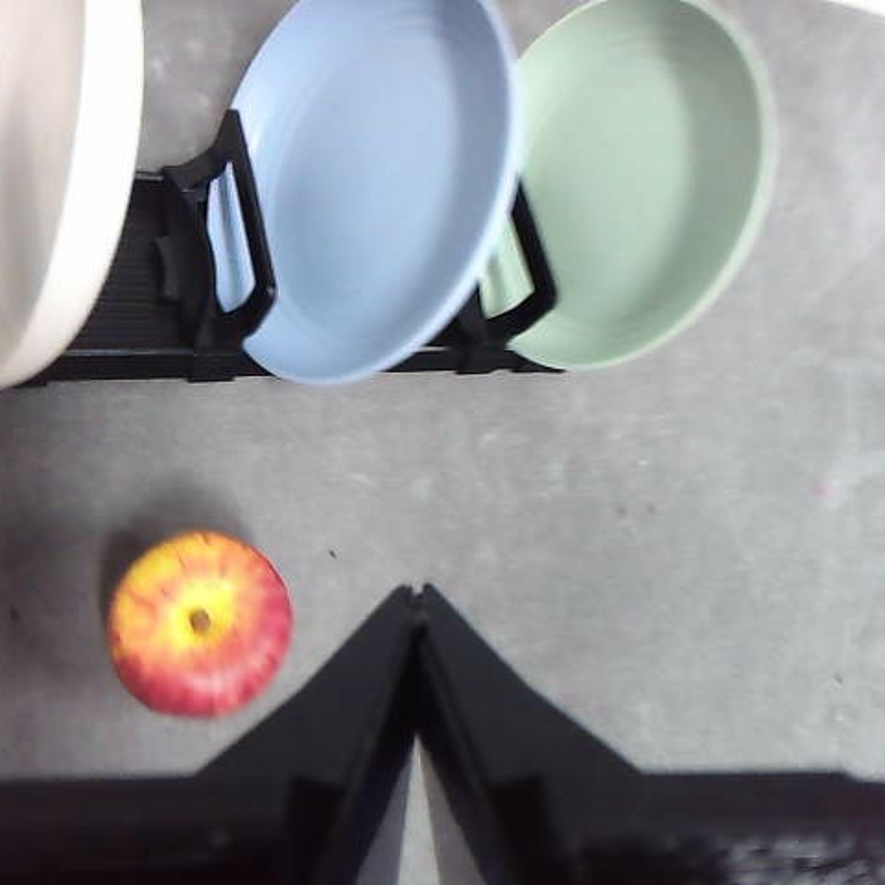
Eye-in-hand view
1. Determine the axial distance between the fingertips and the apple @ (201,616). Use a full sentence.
For the fingertips to be even with the apple @ (201,616), the arm must advance 18 cm.
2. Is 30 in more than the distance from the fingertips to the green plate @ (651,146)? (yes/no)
yes
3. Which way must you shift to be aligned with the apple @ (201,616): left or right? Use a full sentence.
With respect to the fingers, the apple @ (201,616) is located on the left.
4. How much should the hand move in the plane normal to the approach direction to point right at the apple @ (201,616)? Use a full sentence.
To center the apple @ (201,616) on the tool axis, the gripper moves 8 cm to the left and 11 cm down.
